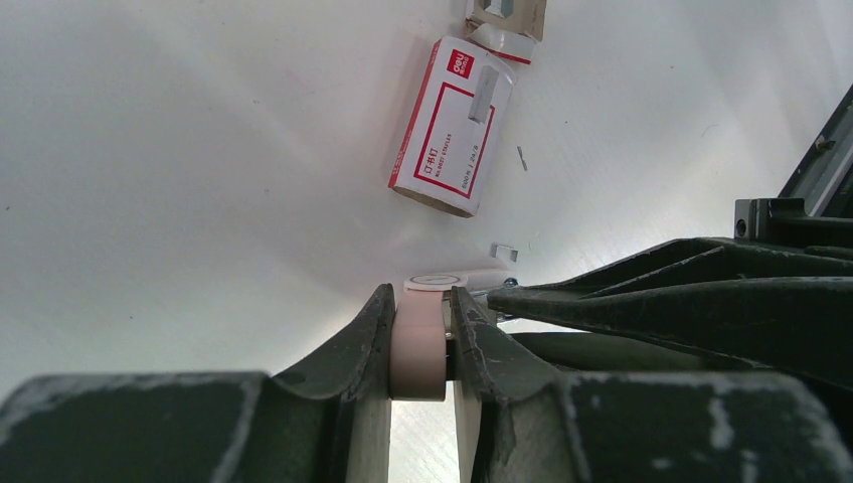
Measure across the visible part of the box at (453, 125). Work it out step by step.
Physical size ~ 3.9 cm
Edges: (413, 112), (497, 140)
Apparent size = sqrt((497 - 413)**2 + (140 - 112)**2) = 89 px
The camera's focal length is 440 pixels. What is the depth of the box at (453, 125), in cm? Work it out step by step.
Distance from the camera = focal length * physical size / apparent size = 440 * 3.9 / 89 = 19.3 cm
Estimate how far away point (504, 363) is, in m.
0.081
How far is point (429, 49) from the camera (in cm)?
19.0
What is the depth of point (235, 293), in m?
0.159
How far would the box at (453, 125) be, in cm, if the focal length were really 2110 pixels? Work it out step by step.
Distance from the camera = focal length * physical size / apparent size = 2110 * 3.9 / 89 = 92.5 cm
